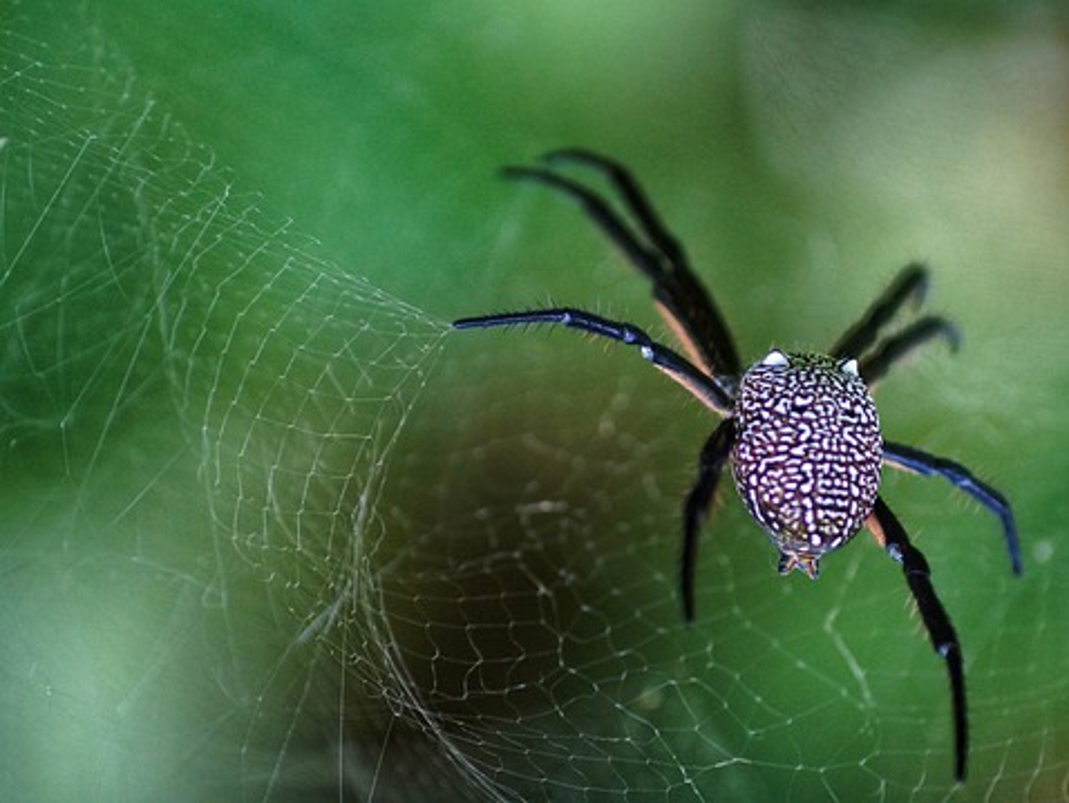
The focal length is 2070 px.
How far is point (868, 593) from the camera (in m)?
0.161
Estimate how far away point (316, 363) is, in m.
0.124
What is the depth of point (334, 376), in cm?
12.4
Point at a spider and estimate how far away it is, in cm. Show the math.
Position in the image: (777, 412)
Endpoints: (544, 157), (965, 775)
Size in pixels = sqrt((965 - 544)^2 + (775 - 157)^2) = 748 px
Physical size: about 4.4 cm
Distance = focal length * physical size / size in pixels = 2070 * 4.4 / 748 = 12.2 cm
